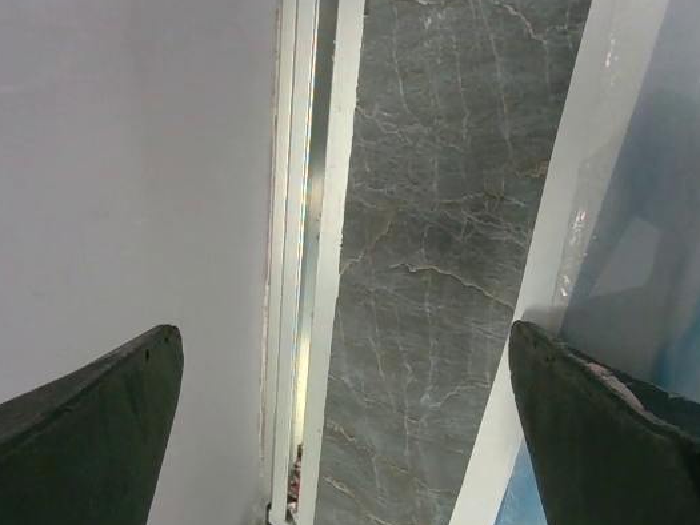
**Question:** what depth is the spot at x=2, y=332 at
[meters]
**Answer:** 0.199

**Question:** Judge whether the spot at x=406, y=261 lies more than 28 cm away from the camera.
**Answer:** no

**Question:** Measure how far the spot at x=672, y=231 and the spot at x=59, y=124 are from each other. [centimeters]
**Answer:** 18.2

